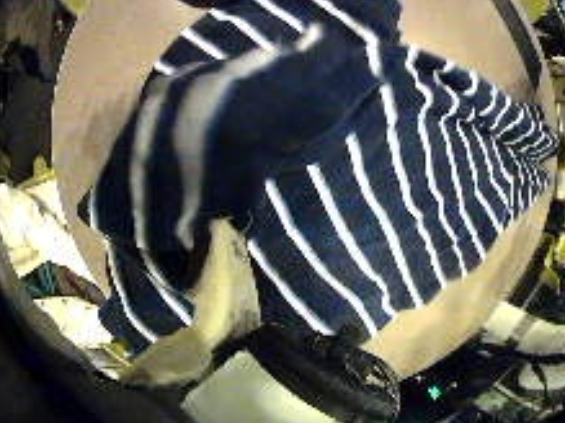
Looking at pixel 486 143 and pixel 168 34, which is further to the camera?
pixel 486 143

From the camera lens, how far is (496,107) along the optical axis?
0.285ft

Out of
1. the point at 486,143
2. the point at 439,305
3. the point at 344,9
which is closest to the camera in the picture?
the point at 344,9

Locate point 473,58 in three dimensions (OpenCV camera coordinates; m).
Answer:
(0.203, -0.150, 0.097)

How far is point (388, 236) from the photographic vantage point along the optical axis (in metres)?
0.143

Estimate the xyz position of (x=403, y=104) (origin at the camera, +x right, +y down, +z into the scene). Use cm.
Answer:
(8.4, -7.1, 10.4)

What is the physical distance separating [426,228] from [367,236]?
0.060 m

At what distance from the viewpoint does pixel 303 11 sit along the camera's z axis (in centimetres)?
8.7

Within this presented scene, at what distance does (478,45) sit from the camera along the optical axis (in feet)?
0.295

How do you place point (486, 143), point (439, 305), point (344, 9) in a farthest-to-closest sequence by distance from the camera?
point (439, 305)
point (486, 143)
point (344, 9)

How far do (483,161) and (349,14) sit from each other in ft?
0.657

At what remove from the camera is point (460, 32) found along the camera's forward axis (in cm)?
8.7

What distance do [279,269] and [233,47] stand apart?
0.149m

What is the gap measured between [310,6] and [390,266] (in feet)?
0.709

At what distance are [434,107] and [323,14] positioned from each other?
10.9 cm

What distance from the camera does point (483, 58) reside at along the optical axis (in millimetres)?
95

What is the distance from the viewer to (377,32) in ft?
0.286

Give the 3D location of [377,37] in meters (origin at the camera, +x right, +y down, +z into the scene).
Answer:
(0.064, -0.120, 0.089)

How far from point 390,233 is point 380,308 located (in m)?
0.070

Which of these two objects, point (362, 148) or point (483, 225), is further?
point (483, 225)

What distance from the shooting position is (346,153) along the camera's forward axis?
4.73 inches

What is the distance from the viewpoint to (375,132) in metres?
0.116
